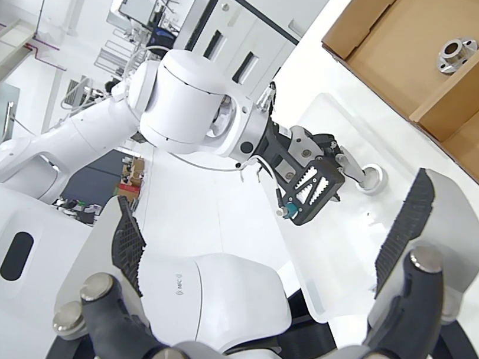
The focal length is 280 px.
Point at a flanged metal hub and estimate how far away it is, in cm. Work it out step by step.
Location: (454, 54)
Edges: (438, 69), (469, 39)
Size in pixels = √((469 − 438)² + (69 − 39)²) = 43 px
Actual size ≈ 5.6 cm
Depth = focal length × actual size ÷ size in pixels = 280 × 5.6 ÷ 43 = 36.5 cm
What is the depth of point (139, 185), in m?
4.233
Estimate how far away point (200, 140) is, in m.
0.335
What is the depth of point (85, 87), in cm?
531.8
